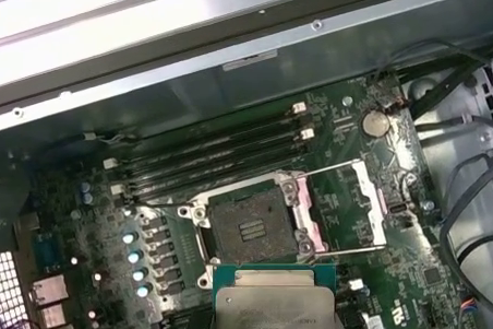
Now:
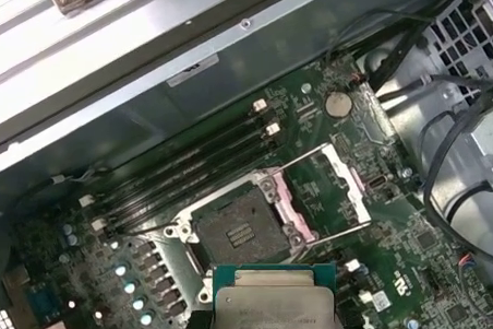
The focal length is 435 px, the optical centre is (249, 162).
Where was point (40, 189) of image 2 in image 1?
[70, 142]
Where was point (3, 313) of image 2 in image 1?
[8, 254]
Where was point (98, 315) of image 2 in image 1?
[97, 277]
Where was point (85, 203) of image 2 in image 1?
[108, 166]
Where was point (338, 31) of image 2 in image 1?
[392, 52]
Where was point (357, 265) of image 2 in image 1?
[360, 285]
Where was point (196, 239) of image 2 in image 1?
[208, 225]
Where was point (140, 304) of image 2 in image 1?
[139, 275]
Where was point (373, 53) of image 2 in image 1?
[419, 81]
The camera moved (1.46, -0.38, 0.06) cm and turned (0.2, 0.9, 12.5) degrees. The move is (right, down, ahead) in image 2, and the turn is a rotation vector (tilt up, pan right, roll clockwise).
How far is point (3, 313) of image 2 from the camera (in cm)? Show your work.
Match in image 1: (8, 254)
Lens distortion: small
Corrected for the turn = (8, 254) rotated by (-0.2, -0.9, -12.5) degrees = (25, 308)
Disparity in x = 25 - 3 = 22 px
Pixels from centre = 25 - 249 = -224 px
Depth = (focal length * move right - pixels from centre * move ahead) / disparity = (435 * 1.46 - (-224) * 0.06) / 22 = (635.1 - (-13.44)) / 22 = 648.54 / 22 = 29.5 cm
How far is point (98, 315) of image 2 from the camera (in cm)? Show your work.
Match in image 1: (97, 277)
Lens distortion: small
Corrected for the turn = (97, 277) rotated by (-0.2, -0.9, -12.5) degrees = (118, 310)
Disparity in x = 118 - 98 = 20 px
Pixels from centre = 118 - 249 = -131 px
Depth = (focal length * move right - pixels from centre * move ahead) / disparity = (435 * 1.46 - (-131) * 0.06) / 20 = (635.1 - (-7.86)) / 20 = 642.96 / 20 = 32.1 cm
